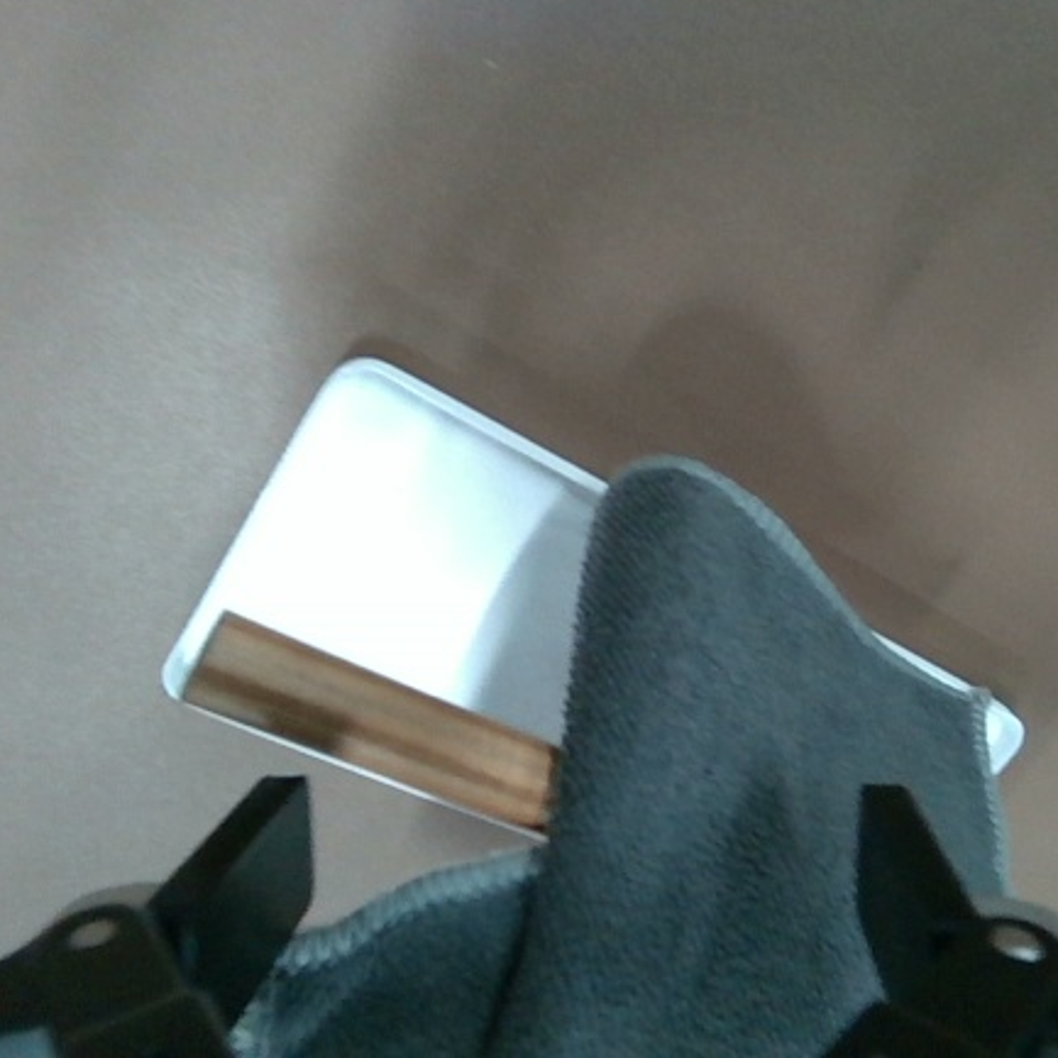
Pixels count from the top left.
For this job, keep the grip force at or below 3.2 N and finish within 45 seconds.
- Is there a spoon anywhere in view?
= No, there is no spoon in view.
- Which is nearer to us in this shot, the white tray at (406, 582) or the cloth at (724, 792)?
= cloth
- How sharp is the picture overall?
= The picture is somewhat soft and grainy, without crisp detail.
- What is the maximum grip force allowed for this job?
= 3.2 N
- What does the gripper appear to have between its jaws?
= A dark grey cloth
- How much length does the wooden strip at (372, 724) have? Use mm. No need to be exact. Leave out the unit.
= 61
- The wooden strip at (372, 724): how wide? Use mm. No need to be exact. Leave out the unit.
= 14
